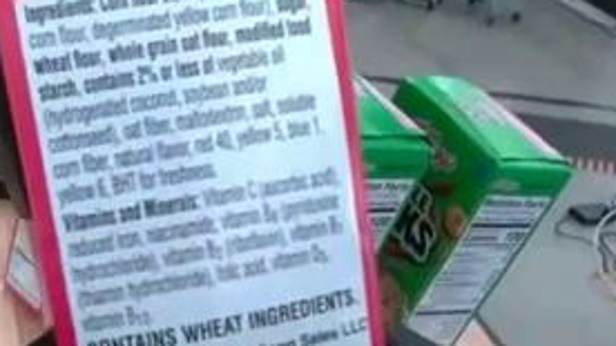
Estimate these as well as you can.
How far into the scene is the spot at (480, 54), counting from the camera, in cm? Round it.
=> 417 centimeters
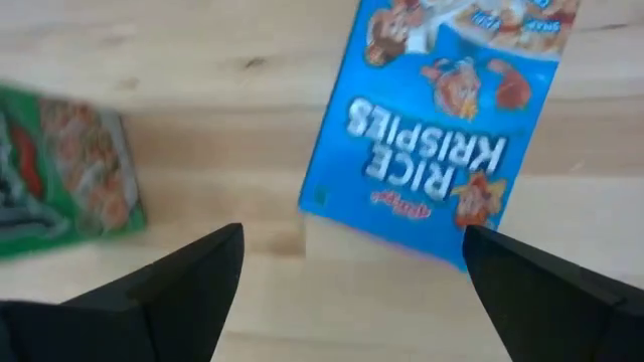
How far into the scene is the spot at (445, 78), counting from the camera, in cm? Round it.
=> 12 centimeters
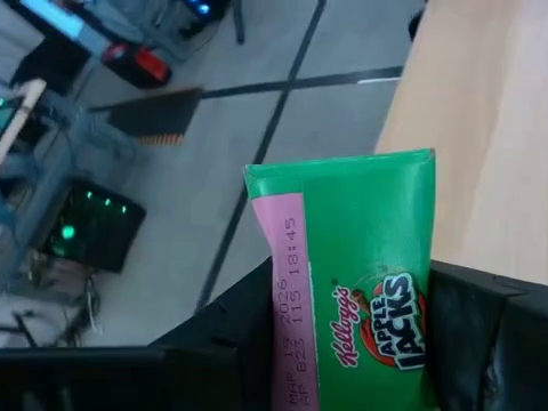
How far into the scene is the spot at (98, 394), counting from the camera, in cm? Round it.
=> 4 centimeters
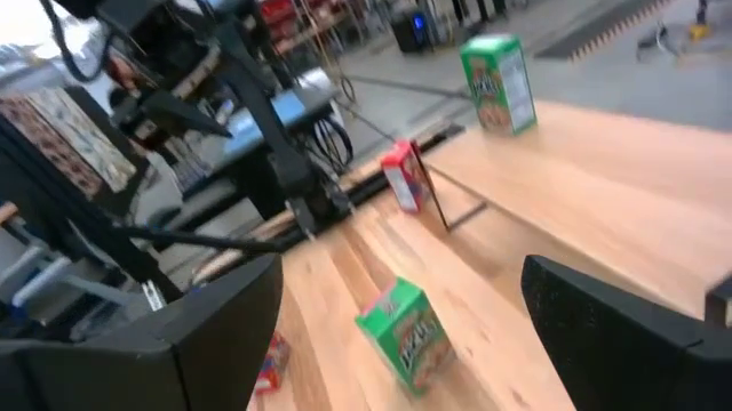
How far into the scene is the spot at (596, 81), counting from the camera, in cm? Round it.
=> 259 centimeters
